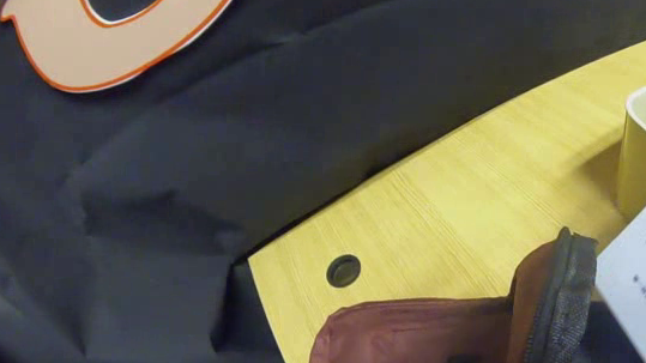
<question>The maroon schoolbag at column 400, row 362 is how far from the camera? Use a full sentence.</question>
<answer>The distance between the camera and the maroon schoolbag at column 400, row 362 comes out to 32.6 cm.</answer>
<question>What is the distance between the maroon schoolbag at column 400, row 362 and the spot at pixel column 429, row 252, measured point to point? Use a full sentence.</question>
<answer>distance from the maroon schoolbag at column 400, row 362 to the spot at pixel column 429, row 252 is roughly 20.8 cm</answer>
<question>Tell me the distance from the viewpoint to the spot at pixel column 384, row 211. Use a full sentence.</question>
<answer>The spot at pixel column 384, row 211 appears at a camera distance of 59.0 cm.</answer>
